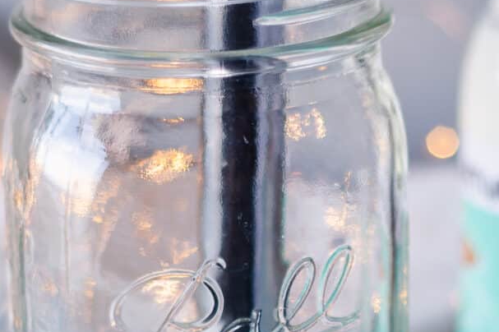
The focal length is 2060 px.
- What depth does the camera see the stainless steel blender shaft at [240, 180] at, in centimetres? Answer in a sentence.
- The stainless steel blender shaft at [240, 180] lies at roughly 47.7 cm from the camera.
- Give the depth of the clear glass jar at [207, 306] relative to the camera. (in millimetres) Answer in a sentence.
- From the viewpoint of this photo, the clear glass jar at [207, 306] is 485 mm away.
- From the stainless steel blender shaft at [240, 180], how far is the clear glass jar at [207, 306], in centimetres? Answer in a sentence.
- distance from the stainless steel blender shaft at [240, 180] to the clear glass jar at [207, 306] is roughly 3.1 cm
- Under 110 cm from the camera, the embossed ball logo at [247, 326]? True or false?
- True
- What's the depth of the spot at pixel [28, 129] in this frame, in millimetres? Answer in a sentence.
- In this image, the depth of the spot at pixel [28, 129] is roughly 495 mm.
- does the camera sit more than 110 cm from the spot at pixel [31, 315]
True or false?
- False
